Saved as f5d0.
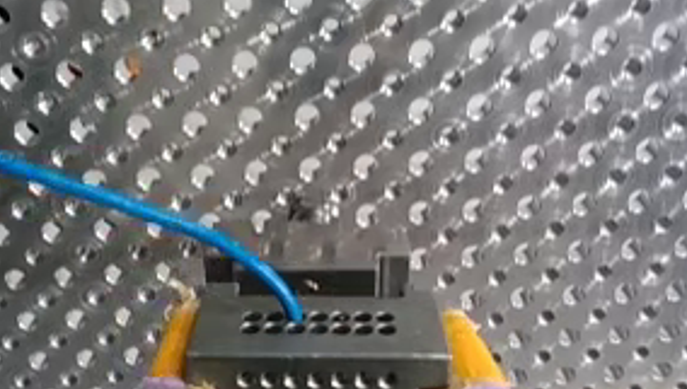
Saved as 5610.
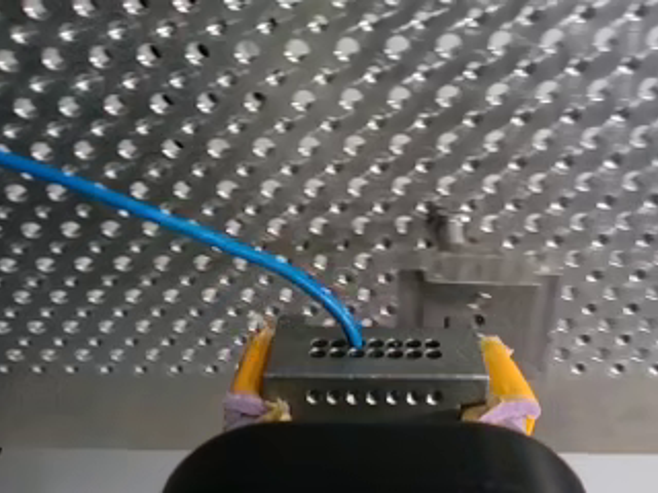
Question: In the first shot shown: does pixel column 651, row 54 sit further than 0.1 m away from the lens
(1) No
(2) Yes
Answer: 2

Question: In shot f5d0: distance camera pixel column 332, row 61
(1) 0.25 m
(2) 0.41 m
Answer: 1

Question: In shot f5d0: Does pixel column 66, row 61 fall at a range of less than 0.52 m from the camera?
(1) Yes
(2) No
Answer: 1

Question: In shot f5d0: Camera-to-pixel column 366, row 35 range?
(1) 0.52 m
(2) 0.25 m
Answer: 2

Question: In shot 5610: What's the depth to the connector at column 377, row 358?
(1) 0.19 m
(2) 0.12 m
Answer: 2

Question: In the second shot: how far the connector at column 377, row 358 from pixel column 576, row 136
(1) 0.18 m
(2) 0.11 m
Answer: 1

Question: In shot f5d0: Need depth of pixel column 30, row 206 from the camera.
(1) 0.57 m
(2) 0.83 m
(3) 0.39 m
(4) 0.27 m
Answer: 4

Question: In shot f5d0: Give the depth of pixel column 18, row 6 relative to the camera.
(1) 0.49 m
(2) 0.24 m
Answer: 2

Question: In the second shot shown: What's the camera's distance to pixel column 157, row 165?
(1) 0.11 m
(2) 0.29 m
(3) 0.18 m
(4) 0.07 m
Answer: 2

